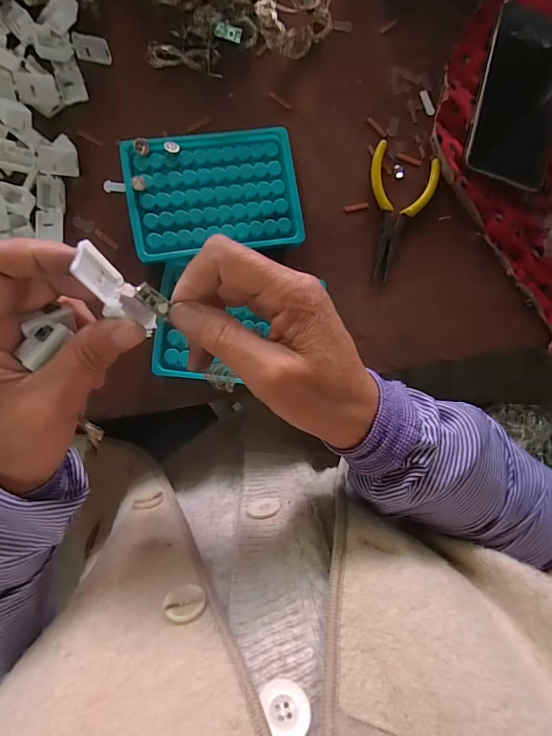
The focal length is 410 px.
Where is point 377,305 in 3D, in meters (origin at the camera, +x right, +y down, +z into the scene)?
(0.090, -0.056, 0.360)

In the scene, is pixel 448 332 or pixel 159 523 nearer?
pixel 159 523

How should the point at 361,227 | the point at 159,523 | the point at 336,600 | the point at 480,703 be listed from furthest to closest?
the point at 361,227 → the point at 159,523 → the point at 336,600 → the point at 480,703

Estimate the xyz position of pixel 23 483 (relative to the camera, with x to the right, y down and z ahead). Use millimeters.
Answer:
(-129, 59, 208)

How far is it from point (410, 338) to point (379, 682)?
10.29 inches

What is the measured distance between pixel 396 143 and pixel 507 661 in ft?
1.268

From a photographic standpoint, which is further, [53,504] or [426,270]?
[426,270]

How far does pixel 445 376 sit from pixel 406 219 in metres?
0.659

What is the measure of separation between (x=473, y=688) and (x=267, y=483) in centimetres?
19.7

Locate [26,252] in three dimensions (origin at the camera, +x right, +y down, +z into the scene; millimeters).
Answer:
(-114, -52, 185)

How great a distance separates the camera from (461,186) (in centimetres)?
36.5

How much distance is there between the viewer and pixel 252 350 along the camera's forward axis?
0.195 metres

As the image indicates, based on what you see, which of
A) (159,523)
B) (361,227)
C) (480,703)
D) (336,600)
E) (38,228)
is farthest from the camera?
(361,227)

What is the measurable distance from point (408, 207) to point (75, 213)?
28.4cm

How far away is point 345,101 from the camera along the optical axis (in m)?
0.370

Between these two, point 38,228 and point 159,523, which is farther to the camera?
point 38,228

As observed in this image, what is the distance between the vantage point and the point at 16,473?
0.670ft

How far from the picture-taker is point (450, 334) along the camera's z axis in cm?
37.3

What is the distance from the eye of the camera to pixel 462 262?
1.228ft

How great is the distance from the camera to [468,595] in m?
0.220

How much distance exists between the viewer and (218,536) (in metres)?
0.298

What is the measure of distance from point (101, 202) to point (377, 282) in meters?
0.243

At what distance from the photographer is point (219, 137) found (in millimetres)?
328
